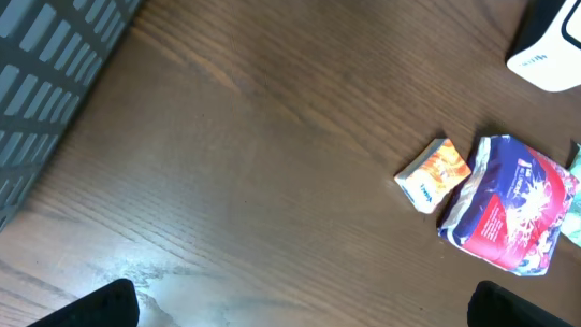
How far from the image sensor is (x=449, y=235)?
38.7 centimetres

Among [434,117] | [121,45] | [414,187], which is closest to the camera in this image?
[121,45]

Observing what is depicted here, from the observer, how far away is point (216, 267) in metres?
0.364

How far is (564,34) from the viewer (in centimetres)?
37.4

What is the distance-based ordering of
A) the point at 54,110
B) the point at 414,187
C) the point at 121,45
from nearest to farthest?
the point at 54,110 < the point at 121,45 < the point at 414,187

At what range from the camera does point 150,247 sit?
0.352 metres

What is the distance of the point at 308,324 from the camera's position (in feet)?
1.260

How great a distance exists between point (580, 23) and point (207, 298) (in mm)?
502

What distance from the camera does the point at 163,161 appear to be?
35.5 centimetres

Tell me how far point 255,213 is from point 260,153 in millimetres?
64

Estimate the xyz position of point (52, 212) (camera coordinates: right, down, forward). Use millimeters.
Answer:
(-227, 47, 334)

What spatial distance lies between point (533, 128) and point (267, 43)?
0.356m

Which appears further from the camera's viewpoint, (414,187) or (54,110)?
(414,187)

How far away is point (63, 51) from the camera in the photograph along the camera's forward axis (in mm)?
252

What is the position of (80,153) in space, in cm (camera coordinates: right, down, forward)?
(-20.2, -1.0, 34.0)

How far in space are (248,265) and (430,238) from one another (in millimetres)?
219

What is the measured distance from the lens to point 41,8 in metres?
0.204

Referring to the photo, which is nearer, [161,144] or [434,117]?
[161,144]

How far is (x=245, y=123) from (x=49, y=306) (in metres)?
0.259

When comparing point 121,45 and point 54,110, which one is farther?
point 121,45

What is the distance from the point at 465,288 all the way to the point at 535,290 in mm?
109

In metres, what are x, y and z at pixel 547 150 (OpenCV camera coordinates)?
(0.339, -0.018, 0.447)

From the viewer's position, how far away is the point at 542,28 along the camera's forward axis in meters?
0.384
